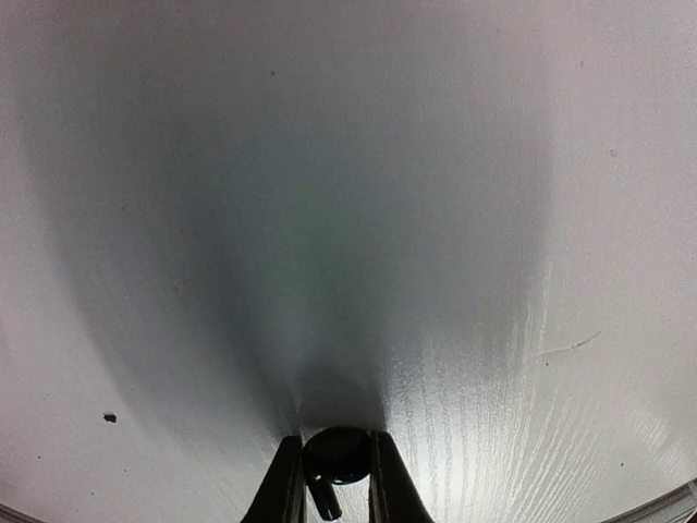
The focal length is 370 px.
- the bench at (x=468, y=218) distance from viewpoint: 6.6 centimeters.
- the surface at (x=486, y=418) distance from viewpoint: 9.1 centimeters.
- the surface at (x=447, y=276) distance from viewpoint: 7.1 centimeters.
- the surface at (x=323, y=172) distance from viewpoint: 6.3 centimeters.
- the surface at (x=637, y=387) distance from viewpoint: 8.8 centimeters.
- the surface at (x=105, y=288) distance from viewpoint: 7.4 centimeters.
